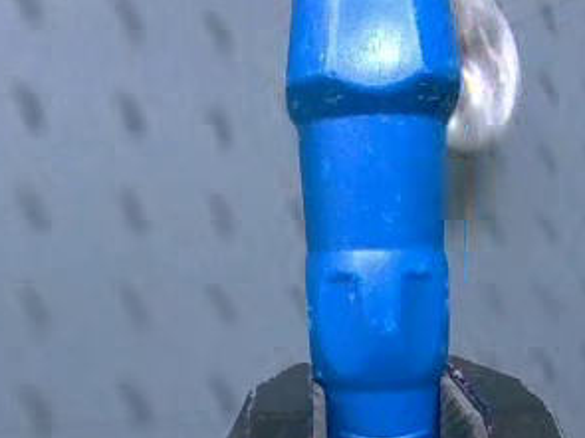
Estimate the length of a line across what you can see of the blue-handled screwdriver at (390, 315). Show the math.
Physical size ≈ 1.7 cm
Opposite edges: (310, 315), (447, 315)
Size in the image = 447 − 310 = 137 px
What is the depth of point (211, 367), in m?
0.238
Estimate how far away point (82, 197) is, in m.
0.219
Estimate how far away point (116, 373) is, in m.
0.225
